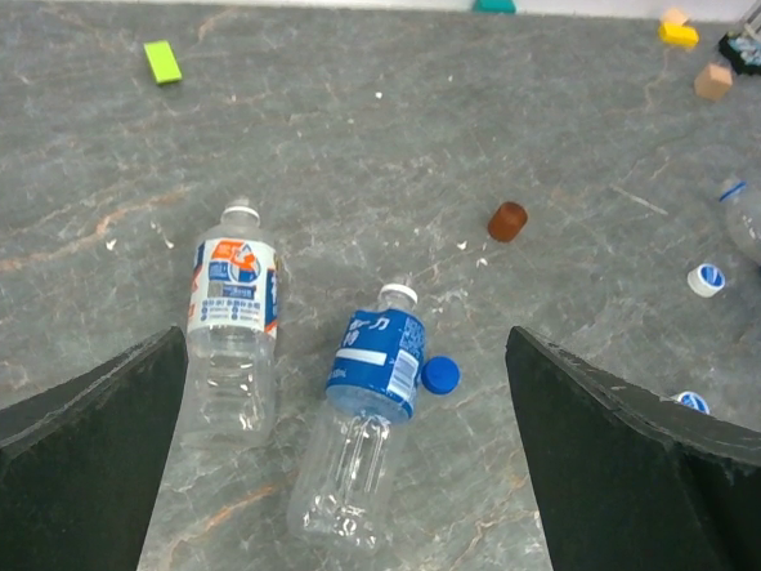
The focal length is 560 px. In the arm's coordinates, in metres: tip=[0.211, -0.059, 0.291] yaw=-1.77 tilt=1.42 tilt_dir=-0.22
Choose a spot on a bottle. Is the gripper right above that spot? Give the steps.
Bottle: pixel (228, 406)
Where the gripper would land: (279, 503)
Offset right in the image ≈ -0.039 m
Offset up in the image ≈ 0.048 m
Image right, in the arm's axes = (cos(yaw), sin(yaw)) = (cos(-1.77), sin(-1.77)) = (-0.198, -0.980)
Image up, in the arm's axes = (-sin(yaw), cos(yaw)) = (0.980, -0.198)
Move = offset right * image right + offset up * image up = -0.039 * (-0.198, -0.980) + 0.048 * (0.980, -0.198) = (0.055, 0.029) m
New position = tip + move = (0.211, -0.059) + (0.055, 0.029) = (0.266, -0.030) m
Length of the move = sqrt(0.055^2 + 0.029^2) = 0.062 m
Lined up (within 0.02 m)? 0.062 >= 0.02, so no
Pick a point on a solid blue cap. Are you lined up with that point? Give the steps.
Solid blue cap: pixel (441, 377)
Where the gripper would land: (279, 503)
Offset right in the image ≈ 0.122 m
Offset up in the image ≈ 0.096 m
Image right, in the arm's axes = (cos(yaw), sin(yaw)) = (cos(-1.77), sin(-1.77)) = (-0.198, -0.980)
Image up, in the arm's axes = (-sin(yaw), cos(yaw)) = (0.980, -0.198)
Move = offset right * image right + offset up * image up = 0.122 * (-0.198, -0.980) + 0.096 * (0.980, -0.198) = (0.070, -0.139) m
New position = tip + move = (0.211, -0.059) + (0.070, -0.139) = (0.281, -0.198) m
Length of the move = sqrt(0.070^2 + (-0.139)^2) = 0.156 m
Lined up (within 0.02 m)? 0.156 >= 0.02, so no
